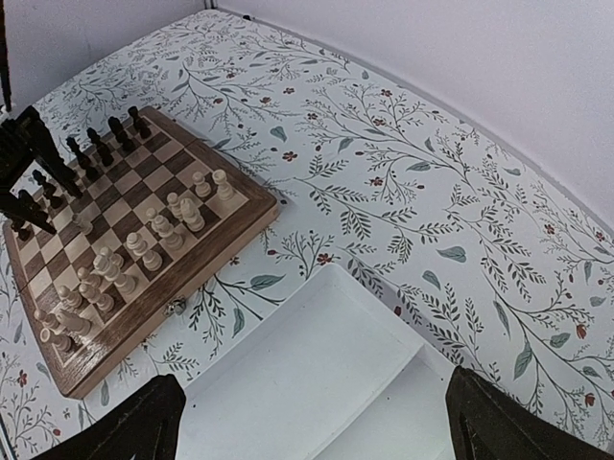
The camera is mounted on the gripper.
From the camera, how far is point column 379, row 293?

I'd say 28.9 cm.

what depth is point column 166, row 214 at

It's 31.5 cm away.

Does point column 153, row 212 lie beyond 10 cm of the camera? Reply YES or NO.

YES.

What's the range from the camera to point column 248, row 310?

The depth is 28.4 cm.

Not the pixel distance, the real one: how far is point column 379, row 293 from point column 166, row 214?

Approximately 22.4 cm.

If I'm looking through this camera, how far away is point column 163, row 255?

The camera is 28.9 cm from point column 163, row 255.

